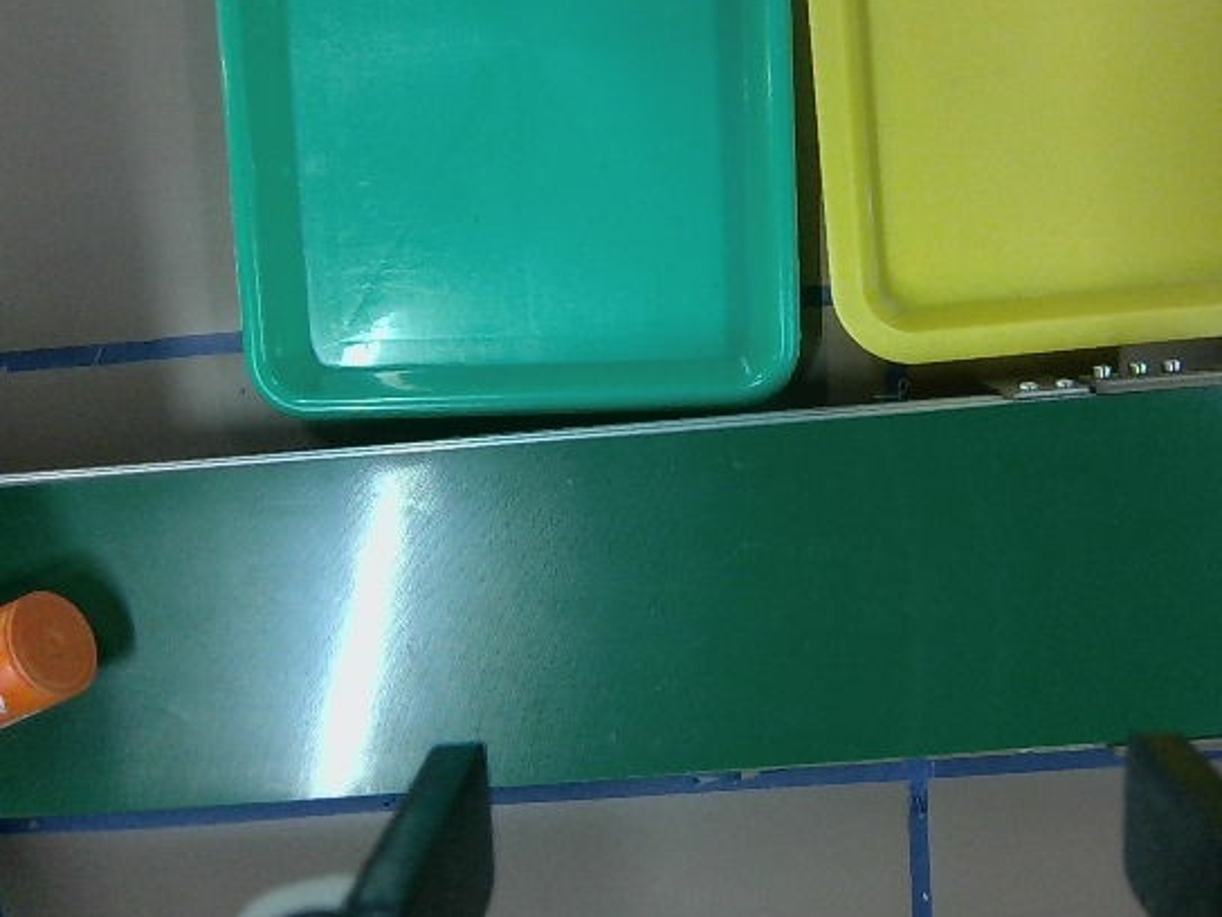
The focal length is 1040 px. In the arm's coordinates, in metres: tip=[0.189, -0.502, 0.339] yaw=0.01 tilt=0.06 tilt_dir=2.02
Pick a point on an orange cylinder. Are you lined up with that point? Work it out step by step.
Orange cylinder: pixel (48, 641)
Where the gripper would land: (771, 486)
Error right in the image: about -0.299 m
Error up in the image: about -0.057 m
Image right, in the arm's axes = (cos(yaw), sin(yaw)) = (cos(0.01), sin(0.01)) = (1.000, 0.010)
Image up, in the arm's axes = (-sin(yaw), cos(yaw)) = (-0.010, 1.000)
Move = error right * image right + error up * image up = -0.299 * (1.000, 0.010) + (-0.057) * (-0.010, 1.000) = (-0.298, -0.060) m
Goal = tip + move = (0.189, -0.502) + (-0.298, -0.060) = (-0.109, -0.562) m
Distance to move = sqrt((-0.298)^2 + (-0.060)^2) = 0.304 m
Lined up (within 0.02 m)? 0.304 >= 0.02, so no
